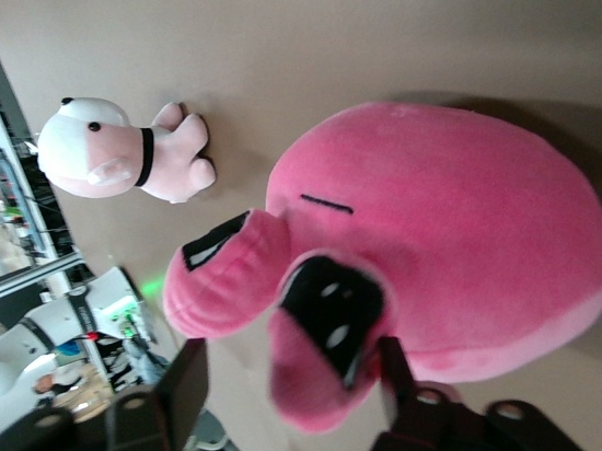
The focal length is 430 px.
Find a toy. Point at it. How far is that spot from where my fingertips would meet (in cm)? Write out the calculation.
Where the fingertips would meet: pixel (292, 354), depth ≈ 16.4 cm
Toy: pixel (438, 253), depth ≈ 16.1 cm
Forward = object depth − fingertip depth = 16.1 − 16.4 = -0.3 cm
Right of the fingertips ≈ 5.6 cm
Down from the fingertips ≈ -3.9 cm
Straight-line distance = √(forward² + right² + down²) = √((-0.3)² + 5.6² + (-3.9)²) = 6.8 cm
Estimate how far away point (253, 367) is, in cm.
70.7
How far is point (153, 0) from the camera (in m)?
0.50
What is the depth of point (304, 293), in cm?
14.6
